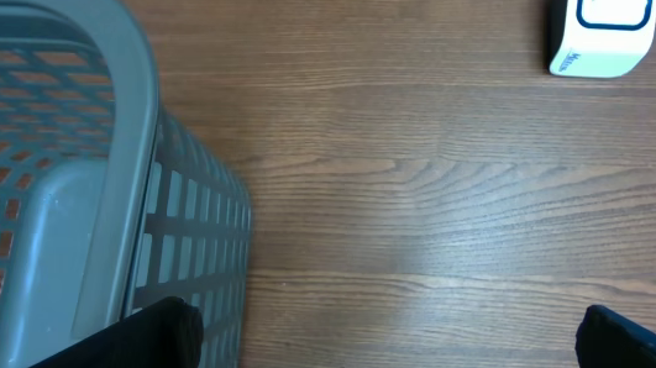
left or right of the jaws: the grey plastic basket at <121, 211>

left

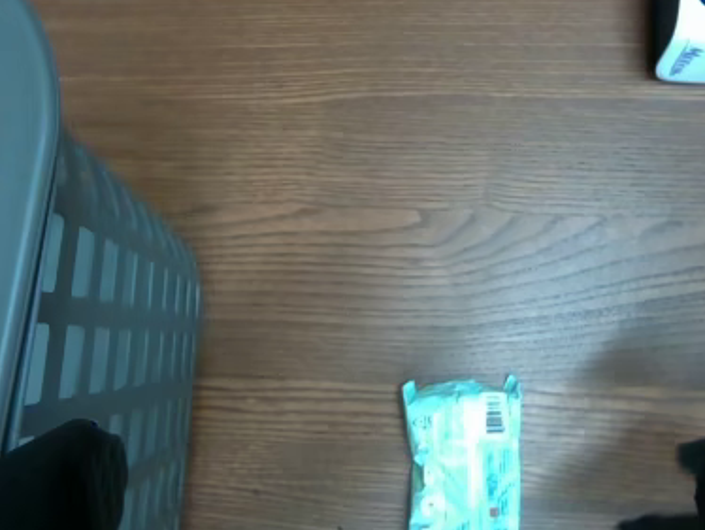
left or right of the jaws: the grey plastic basket at <2, 297>

left

